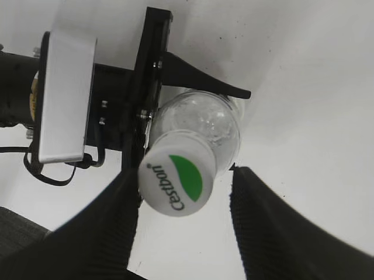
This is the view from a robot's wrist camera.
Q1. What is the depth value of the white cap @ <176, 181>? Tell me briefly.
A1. In camera coordinates, the white cap @ <176, 181> has a depth of 11.4 cm.

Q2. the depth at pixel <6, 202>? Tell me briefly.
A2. In camera coordinates, pixel <6, 202> has a depth of 35.2 cm.

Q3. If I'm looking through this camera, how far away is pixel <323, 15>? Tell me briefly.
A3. Looking through the camera, pixel <323, 15> is about 25.2 cm away.

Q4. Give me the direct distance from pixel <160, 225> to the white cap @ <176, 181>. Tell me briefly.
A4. The actual distance between pixel <160, 225> and the white cap @ <176, 181> is close to 23.3 cm.

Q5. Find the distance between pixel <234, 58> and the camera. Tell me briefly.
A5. The distance from the camera to pixel <234, 58> is 27.4 cm.

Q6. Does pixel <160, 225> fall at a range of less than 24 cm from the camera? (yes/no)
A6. No

